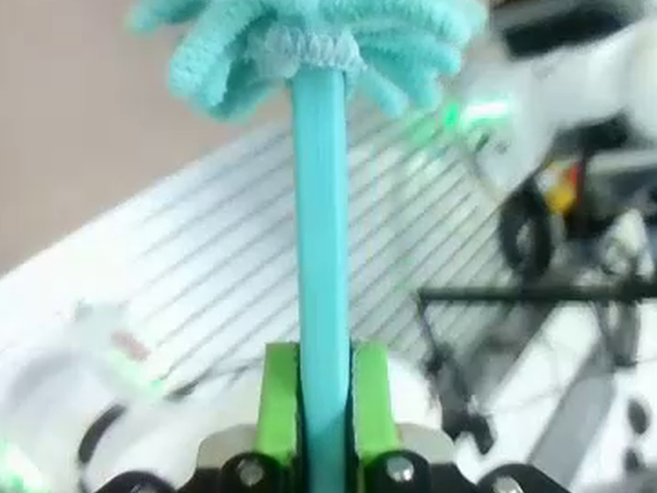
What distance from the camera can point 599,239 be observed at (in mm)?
1130

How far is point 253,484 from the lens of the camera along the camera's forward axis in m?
0.11

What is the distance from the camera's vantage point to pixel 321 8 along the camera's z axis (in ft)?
0.40

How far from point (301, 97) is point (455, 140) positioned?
3.047ft

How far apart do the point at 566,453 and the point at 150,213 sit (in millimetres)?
779

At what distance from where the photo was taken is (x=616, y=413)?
1155 mm

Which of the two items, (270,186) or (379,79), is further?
(270,186)

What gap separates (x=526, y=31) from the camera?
87.64 inches

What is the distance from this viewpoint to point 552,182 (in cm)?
110.7

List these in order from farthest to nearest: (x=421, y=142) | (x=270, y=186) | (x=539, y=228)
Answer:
(x=539, y=228) → (x=421, y=142) → (x=270, y=186)

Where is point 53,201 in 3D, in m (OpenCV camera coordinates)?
(-0.209, -0.033, 0.473)

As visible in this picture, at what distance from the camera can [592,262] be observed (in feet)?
3.66

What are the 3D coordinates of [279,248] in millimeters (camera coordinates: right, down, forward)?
(-59, 2, 793)

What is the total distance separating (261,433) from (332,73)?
2.82 inches

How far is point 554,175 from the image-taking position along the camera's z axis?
1105mm

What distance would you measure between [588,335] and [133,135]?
0.87 m

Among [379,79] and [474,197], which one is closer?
[379,79]

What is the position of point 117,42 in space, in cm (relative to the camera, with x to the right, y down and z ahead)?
(-17.5, -16.8, 51.1)

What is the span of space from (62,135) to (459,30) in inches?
16.64

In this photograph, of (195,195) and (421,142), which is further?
(421,142)

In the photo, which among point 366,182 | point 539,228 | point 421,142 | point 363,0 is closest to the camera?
point 363,0

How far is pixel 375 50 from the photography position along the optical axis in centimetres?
13.7

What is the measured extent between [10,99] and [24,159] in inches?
1.87
